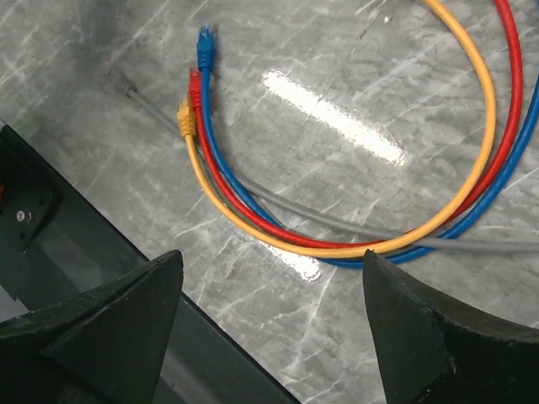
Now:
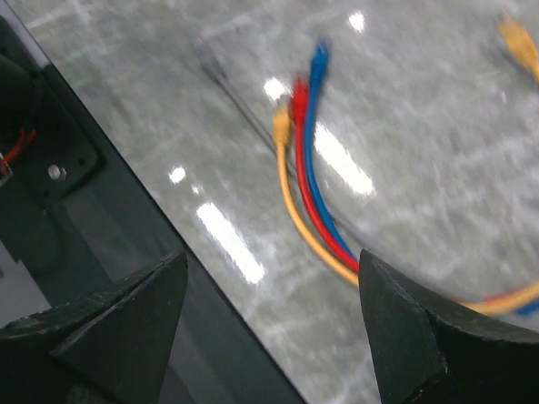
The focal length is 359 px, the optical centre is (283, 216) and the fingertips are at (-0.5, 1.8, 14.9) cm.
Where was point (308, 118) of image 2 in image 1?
[204, 104]
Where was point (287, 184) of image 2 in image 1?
[200, 169]
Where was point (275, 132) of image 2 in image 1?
[181, 125]
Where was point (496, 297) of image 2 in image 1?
[422, 224]
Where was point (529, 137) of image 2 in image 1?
[422, 53]
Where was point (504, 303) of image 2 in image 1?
[430, 227]
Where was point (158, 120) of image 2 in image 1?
[93, 146]
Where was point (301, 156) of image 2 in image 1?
[206, 141]
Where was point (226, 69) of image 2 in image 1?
[136, 82]
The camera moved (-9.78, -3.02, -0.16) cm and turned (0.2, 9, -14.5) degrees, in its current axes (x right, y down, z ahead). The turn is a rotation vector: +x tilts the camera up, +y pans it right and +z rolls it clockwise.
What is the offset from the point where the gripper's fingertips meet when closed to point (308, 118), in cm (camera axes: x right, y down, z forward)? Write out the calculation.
Match in image 1: (204, 104)
Lens distortion: small
Without the rotation = (204, 104) rotated by (-0.2, -9, 14.5) degrees = (175, 77)
Shift in x = 175 − 308 = -133 px
Pixels from centre = 175 − 283 = -108 px
Depth = (focal length × move right − pixels from centre × move ahead) ÷ shift = (359 × (-9.78) − (-108) × (-0.16)) ÷ (-133) = (-3511.02 − 17.28) ÷ (-133) = -3528.3 ÷ (-133) = 26.5 cm
Right of the camera = (x − centre x) × depth ÷ focal length = (308 − 283) × 26.5 ÷ 359 = 1.8 cm
Down from the camera = (y − centre y) × depth ÷ focal length = (118 − 216) × 26.5 ÷ 359 = -7.2 cm
From the fingertips = (right, down, depth) − fingertips = (1.8, -7.2, 26.5) − (-0.5, 1.8, 14.9) = (2.3, -9.0, 11.6) cm
Between the fingers? no
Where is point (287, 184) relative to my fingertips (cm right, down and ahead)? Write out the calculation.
Match in image 1: (200, 169)
Lens distortion: small
Without the rotation = (200, 169) rotated by (-0.2, -9, 14.5) degrees = (154, 141)
Shift in x = 154 − 287 = -133 px
Pixels from centre = 154 − 283 = -129 px
Depth = (focal length × move right − pixels from centre × move ahead) ÷ shift = (359 × (-9.78) − (-129) × (-0.16)) ÷ (-133) = (-3511.02 − 20.64) ÷ (-133) = -3531.66 ÷ (-133) = 26.6 cm
Right of the camera = (x − centre x) × depth ÷ focal length = (287 − 283) × 26.6 ÷ 359 = 0.3 cm
Down from the camera = (y − centre y) × depth ÷ focal length = (184 − 216) × 26.6 ÷ 359 = -2.4 cm
From the fingertips = (right, down, depth) − fingertips = (0.3, -2.4, 26.6) − (-0.5, 1.8, 14.9) = (0.8, -4.2, 11.7) cm
Between the fingers? no
